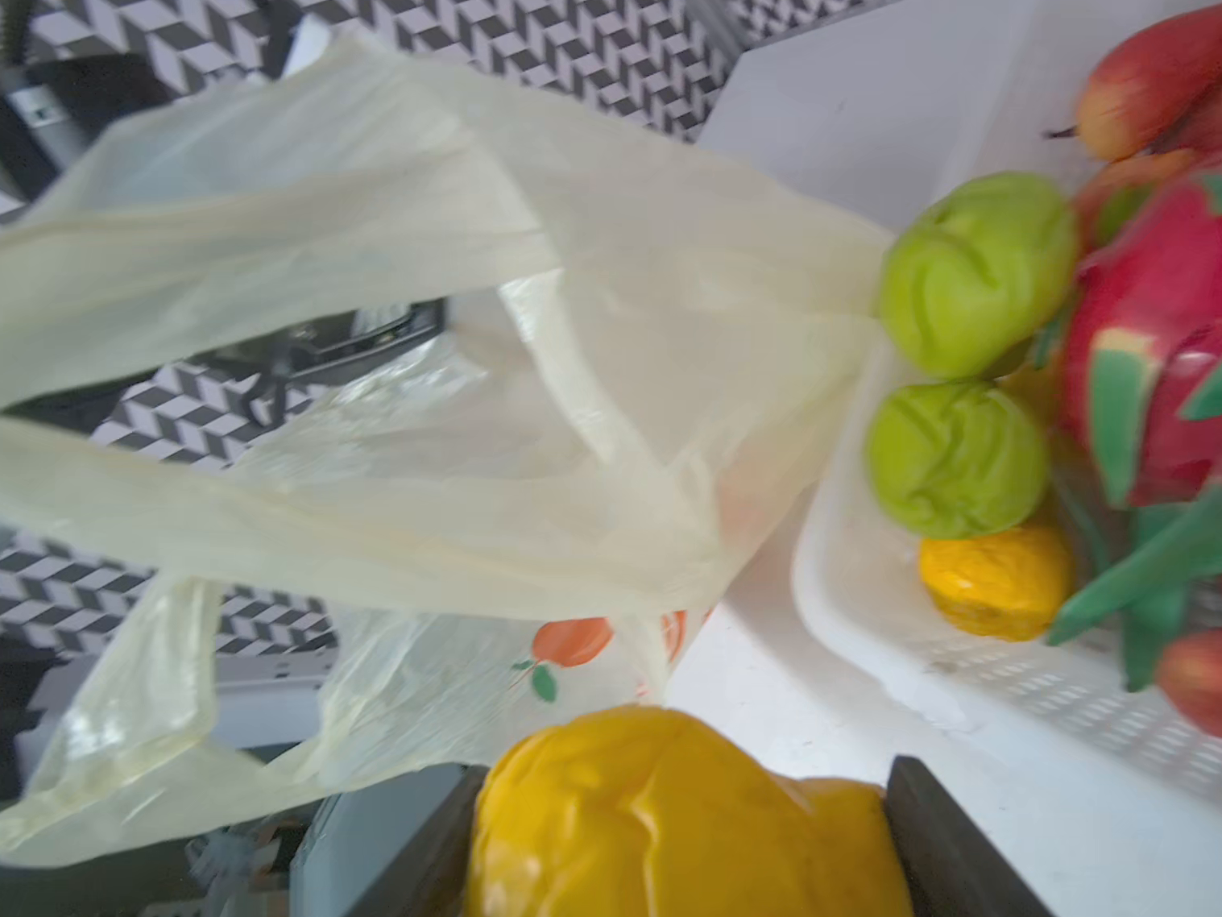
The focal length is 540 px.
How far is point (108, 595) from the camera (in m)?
0.608
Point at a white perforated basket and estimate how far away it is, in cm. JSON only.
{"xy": [1037, 704], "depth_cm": 19.1}
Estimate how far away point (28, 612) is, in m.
0.577
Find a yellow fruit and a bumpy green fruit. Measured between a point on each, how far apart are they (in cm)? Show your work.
Yellow fruit: pixel (640, 839), depth ≈ 6.8 cm
Bumpy green fruit: pixel (979, 264), depth ≈ 20.1 cm
Offset across the image ≈ 16.9 cm
Depth offset = 20.1 − 6.8 = 13.3 cm
Total distance = √(offset across the image² + depth offset²) = √(16.9² + 13.3²) = 21.5 cm
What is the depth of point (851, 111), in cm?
51.4
